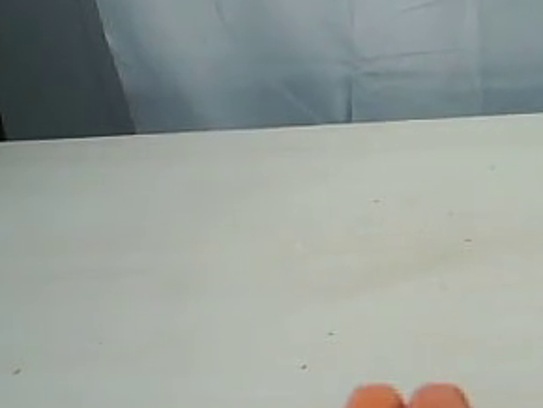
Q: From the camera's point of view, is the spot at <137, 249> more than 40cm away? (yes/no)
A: yes
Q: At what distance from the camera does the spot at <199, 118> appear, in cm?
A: 78.1cm
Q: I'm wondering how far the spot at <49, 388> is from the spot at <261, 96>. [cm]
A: 36.1cm
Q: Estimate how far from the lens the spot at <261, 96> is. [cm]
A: 76.0cm
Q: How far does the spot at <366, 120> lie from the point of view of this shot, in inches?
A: 29.6in
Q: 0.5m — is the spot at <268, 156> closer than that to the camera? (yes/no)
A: no
